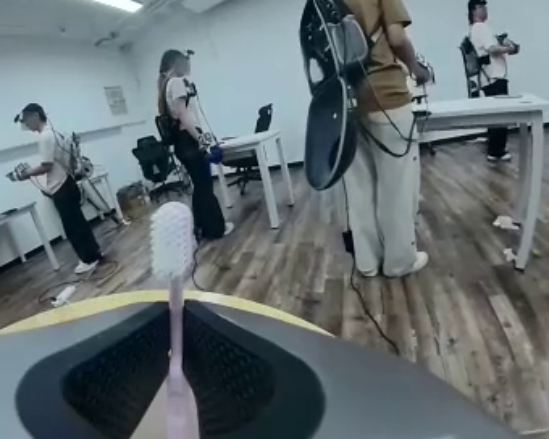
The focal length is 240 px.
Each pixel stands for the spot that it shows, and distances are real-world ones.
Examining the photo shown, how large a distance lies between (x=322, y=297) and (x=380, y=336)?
1.128 feet

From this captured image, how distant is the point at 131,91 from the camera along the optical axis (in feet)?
11.394

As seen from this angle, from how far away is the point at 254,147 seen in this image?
1.786 m

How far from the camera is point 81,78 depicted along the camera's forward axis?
249.5 cm

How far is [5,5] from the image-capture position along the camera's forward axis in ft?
3.151

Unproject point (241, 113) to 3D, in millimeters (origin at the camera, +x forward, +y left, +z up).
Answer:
(3474, 427, 1581)

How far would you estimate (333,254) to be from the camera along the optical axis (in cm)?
161.3

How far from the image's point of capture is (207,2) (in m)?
2.618

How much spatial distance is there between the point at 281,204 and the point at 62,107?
10.606ft

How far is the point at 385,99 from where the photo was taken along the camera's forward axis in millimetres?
943

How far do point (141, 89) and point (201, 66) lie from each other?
1.342 m

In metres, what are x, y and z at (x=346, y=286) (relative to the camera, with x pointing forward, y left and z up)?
(1.343, -0.383, -0.347)

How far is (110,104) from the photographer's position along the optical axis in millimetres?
3070

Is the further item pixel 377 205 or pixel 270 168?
pixel 270 168

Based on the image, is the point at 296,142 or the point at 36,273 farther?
the point at 296,142

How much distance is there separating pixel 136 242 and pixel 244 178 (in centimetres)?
155.3

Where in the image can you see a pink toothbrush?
[175,404]
